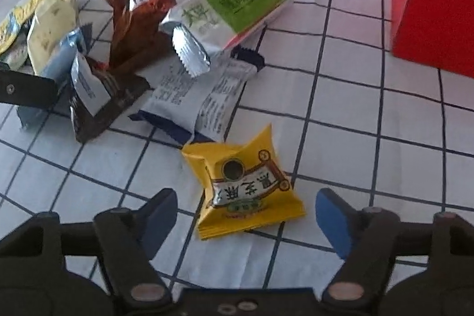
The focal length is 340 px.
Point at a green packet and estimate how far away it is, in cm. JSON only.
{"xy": [219, 17], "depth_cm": 21.2}
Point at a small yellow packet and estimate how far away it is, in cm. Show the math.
Location: (249, 193)
Edge pixels: (233, 145), (253, 228)
Size in pixels = √((253 − 233)² + (228 − 145)²) = 85 px
Physical size ≈ 4.5 cm
Distance from the camera = focal length × physical size ÷ size in pixels = 340 × 4.5 ÷ 85 = 18.0 cm
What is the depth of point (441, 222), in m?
0.08
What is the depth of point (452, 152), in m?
0.19
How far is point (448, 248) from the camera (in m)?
0.07
